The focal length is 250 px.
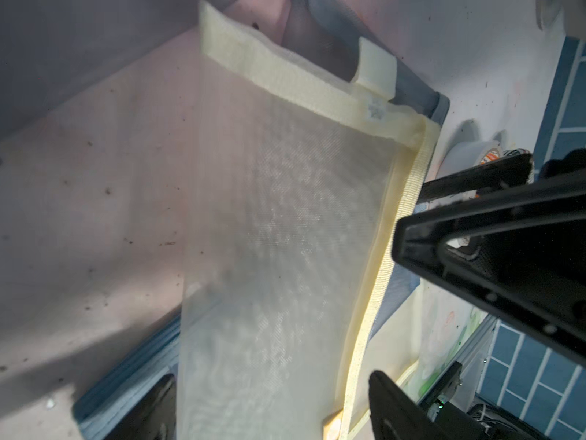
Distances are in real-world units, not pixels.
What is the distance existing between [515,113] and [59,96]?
42.1 cm

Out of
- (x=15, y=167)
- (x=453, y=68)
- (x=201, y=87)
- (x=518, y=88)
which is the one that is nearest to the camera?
(x=15, y=167)

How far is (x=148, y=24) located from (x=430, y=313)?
1.126ft

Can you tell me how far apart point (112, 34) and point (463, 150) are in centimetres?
25.9

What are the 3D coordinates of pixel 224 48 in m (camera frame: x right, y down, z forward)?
(-0.024, -0.055, 0.086)

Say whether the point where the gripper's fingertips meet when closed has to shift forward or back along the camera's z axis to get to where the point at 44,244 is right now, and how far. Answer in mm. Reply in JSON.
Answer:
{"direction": "back", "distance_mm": 22}

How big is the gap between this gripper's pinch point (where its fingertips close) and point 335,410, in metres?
0.14

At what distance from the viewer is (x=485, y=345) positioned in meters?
0.57

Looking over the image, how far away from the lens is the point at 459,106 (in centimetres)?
22.2

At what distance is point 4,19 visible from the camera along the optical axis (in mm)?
57

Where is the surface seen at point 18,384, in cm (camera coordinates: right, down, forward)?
(-9.2, 5.1, 7.3)

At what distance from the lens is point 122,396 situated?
0.09 m

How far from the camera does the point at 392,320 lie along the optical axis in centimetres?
22.6

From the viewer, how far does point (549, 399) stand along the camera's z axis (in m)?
0.55

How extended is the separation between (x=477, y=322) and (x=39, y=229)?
2.048 feet

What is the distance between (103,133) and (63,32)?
0.02m

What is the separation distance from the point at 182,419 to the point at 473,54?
0.957ft

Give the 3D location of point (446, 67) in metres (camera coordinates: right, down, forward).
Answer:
(0.112, -0.104, 0.193)

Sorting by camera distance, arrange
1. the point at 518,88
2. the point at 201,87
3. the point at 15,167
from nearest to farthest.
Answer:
the point at 15,167
the point at 201,87
the point at 518,88

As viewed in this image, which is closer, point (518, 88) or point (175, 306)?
point (175, 306)

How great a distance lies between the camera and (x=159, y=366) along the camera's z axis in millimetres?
101

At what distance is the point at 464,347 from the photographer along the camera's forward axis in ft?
1.53

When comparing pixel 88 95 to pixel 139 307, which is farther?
pixel 139 307

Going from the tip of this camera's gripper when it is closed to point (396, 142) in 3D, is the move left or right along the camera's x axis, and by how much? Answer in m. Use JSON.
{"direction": "right", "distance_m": 0.060}

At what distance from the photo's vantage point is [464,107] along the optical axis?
0.755ft

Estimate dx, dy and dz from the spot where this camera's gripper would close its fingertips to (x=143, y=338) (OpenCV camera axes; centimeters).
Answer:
(-5.5, -0.8, 0.3)
